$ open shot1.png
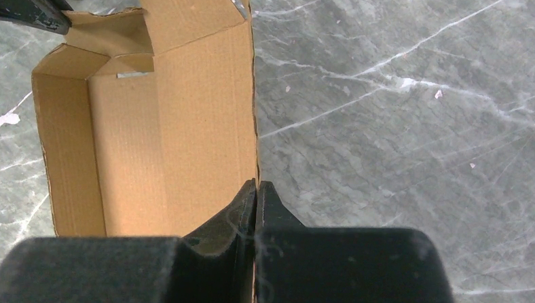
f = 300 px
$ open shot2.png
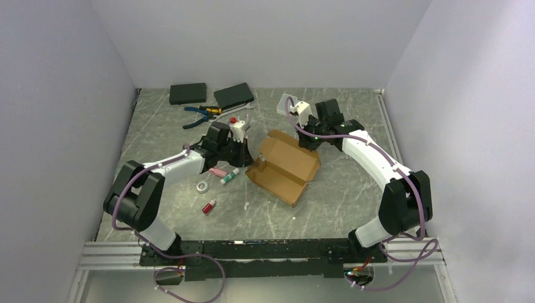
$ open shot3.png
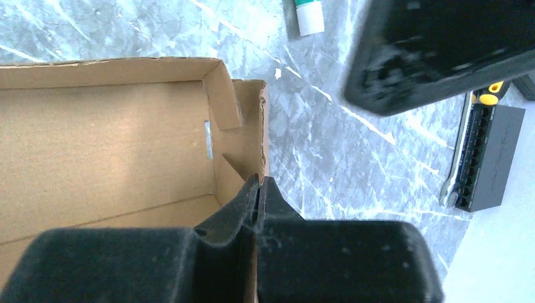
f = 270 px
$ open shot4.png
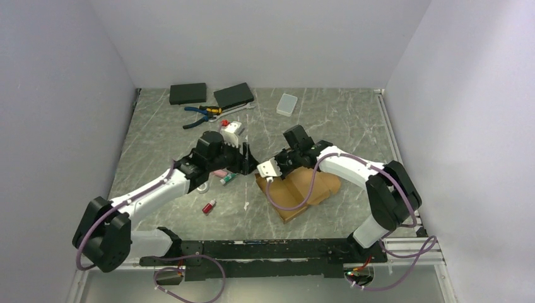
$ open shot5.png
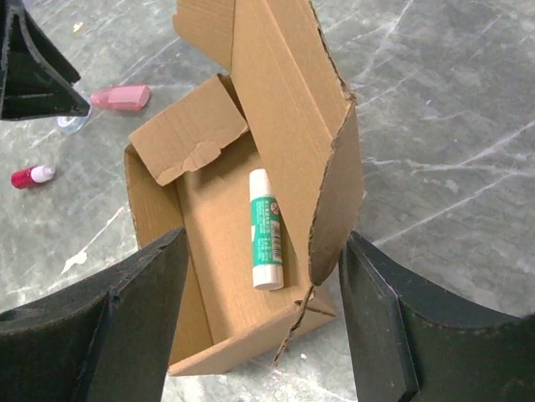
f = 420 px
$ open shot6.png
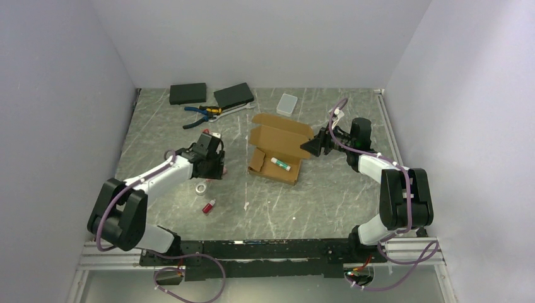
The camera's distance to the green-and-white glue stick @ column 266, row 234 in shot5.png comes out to 276 mm.
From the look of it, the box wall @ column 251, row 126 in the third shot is 162 mm from the camera.
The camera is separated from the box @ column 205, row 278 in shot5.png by 314 mm.
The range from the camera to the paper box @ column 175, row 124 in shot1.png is 211 mm.
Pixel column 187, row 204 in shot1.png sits 210 mm from the camera.
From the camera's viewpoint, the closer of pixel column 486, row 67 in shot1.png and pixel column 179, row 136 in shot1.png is pixel column 179, row 136 in shot1.png.
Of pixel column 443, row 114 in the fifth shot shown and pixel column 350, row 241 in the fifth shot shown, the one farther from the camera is pixel column 443, row 114 in the fifth shot shown.
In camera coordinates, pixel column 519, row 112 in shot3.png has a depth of 413 mm.
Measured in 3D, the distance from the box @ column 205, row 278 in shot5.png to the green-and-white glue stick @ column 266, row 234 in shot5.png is 69 mm.
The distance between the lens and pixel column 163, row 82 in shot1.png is 215 mm.
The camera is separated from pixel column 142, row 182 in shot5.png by 328 mm.
